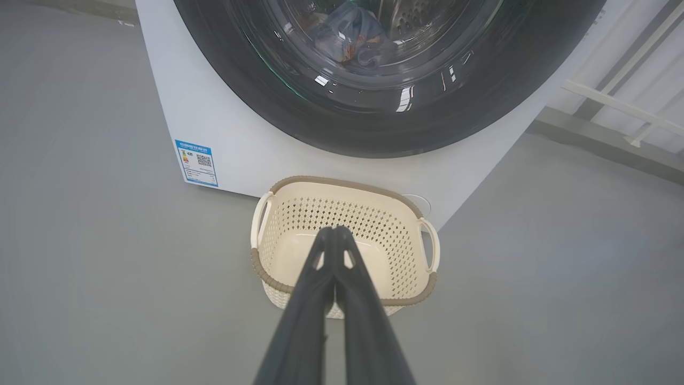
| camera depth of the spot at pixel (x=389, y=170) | 47.9 cm |
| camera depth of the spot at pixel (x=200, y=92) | 38.5 cm |
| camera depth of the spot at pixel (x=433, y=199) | 52.5 cm |
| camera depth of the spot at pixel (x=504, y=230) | 67.4 cm |
